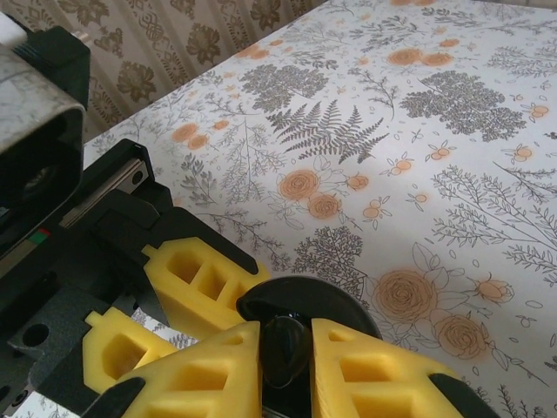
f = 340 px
what depth is point <540, 378> at
Options: 25.5 cm | 18.2 cm
18.2 cm

Is it point <223, 149> or point <407, 340> that's farther from the camera?
Options: point <407, 340> | point <223, 149>
point <223, 149>

which one is more distant point <116, 182> or point <431, 43>
Options: point <116, 182> | point <431, 43>
point <431, 43>

Compute the depth of point <414, 59> in camera coordinates.
Options: 41.8 cm | 21.5 cm
41.8 cm

How far is point <385, 211> from where the picture was taken?
Options: 5.3 cm | 16.3 cm | 9.3 cm | 28.4 cm
28.4 cm

Straight-line distance, point <407, 340> to point <223, 149>?
Options: 14.4 cm | 29.4 cm | 60.0 cm | 122.5 cm
29.4 cm

